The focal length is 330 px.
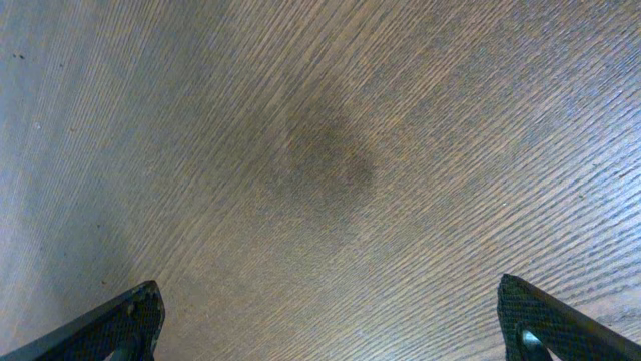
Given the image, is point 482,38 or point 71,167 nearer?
point 482,38

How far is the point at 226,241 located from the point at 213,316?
65mm

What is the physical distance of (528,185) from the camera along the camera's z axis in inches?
5.67

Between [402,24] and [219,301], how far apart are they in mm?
207

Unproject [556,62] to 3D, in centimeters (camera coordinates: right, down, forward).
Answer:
(9.6, -4.7, 13.0)

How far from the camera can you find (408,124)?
15.6 centimetres

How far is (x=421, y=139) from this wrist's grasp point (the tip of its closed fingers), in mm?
95

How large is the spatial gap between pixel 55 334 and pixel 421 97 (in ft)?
0.49

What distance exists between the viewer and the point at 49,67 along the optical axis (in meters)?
0.23

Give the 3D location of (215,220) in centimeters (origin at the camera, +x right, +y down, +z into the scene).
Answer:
(-6.6, 2.7, 21.2)

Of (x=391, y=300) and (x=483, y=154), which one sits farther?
(x=391, y=300)

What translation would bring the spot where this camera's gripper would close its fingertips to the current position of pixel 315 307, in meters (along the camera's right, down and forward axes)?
(-0.001, 0.045, 0.107)

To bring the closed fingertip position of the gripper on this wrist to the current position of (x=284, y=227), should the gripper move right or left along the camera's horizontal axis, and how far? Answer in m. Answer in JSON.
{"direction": "left", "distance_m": 0.019}

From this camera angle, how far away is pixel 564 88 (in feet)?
0.43

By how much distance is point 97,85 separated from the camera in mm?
219

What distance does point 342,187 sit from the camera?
175 mm

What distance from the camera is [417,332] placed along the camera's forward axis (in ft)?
0.59

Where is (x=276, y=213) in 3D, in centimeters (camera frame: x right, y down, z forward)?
(-2.4, 2.0, 19.4)

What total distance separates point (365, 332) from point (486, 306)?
70 mm

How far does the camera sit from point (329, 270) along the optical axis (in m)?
0.19

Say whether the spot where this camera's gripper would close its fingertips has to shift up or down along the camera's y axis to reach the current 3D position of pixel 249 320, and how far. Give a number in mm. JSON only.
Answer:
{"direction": "down", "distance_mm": 63}

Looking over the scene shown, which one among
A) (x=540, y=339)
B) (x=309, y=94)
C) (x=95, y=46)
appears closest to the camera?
(x=540, y=339)

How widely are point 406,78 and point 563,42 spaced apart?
6.1 centimetres

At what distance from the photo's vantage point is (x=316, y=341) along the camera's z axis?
0.681 feet

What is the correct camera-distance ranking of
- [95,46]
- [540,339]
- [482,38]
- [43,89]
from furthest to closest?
1. [43,89]
2. [95,46]
3. [482,38]
4. [540,339]

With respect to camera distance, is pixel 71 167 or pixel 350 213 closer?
pixel 350 213

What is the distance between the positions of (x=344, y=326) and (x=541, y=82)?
16.4 centimetres
